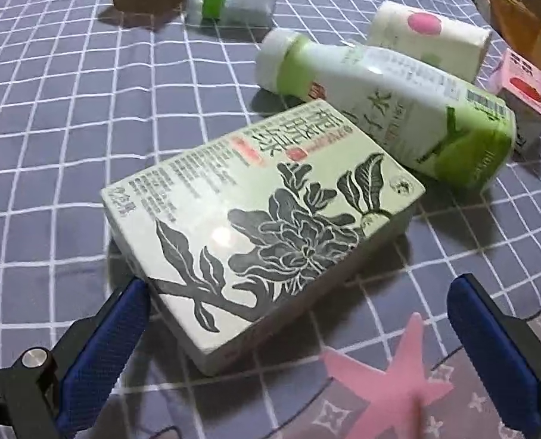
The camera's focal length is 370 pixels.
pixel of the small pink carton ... column 523, row 97
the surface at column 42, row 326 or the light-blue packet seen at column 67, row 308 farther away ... not found
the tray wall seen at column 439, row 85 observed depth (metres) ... tray wall not visible
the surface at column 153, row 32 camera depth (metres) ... 0.24
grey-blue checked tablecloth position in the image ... column 17, row 145
